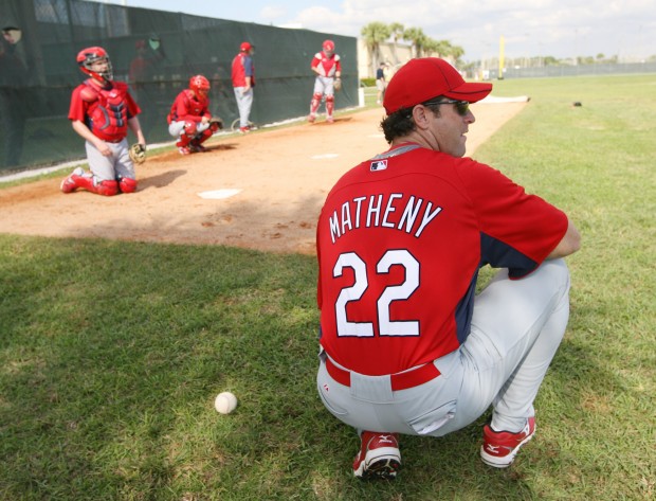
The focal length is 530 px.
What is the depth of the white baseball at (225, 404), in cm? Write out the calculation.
Edges: (213, 403), (237, 403)
True size ≈ 10.8 cm
Size in the image = 237 − 213 = 24 px
Distance from the camera = focal length × true size ÷ size in the image = 530 × 10.8 ÷ 24 = 238.5 cm
